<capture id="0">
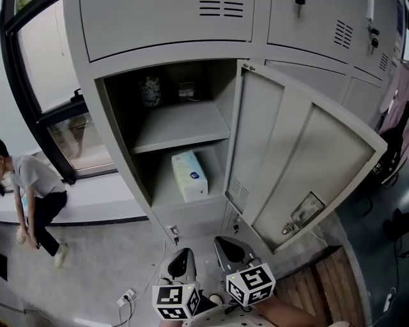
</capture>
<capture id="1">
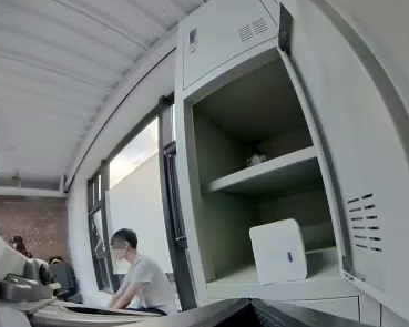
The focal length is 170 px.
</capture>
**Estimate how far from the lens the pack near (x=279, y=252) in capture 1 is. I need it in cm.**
19.4 cm

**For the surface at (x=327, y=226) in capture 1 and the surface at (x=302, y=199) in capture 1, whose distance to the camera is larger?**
the surface at (x=302, y=199) in capture 1

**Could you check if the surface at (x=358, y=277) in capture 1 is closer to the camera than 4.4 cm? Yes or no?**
no

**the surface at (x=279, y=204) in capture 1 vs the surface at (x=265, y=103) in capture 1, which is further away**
the surface at (x=279, y=204) in capture 1

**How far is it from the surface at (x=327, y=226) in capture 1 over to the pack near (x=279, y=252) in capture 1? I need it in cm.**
39.8 cm

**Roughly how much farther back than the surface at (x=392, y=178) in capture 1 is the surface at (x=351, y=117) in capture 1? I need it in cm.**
4.9 cm

